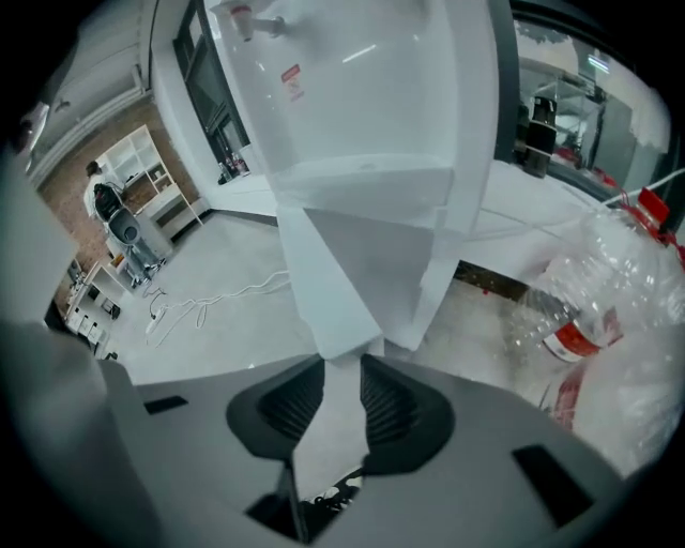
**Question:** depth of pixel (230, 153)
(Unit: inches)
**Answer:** 55.4 in

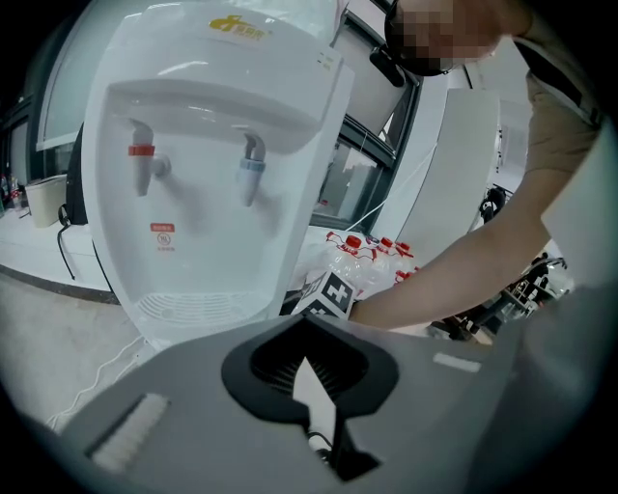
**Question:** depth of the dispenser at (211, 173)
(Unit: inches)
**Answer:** 5.7 in

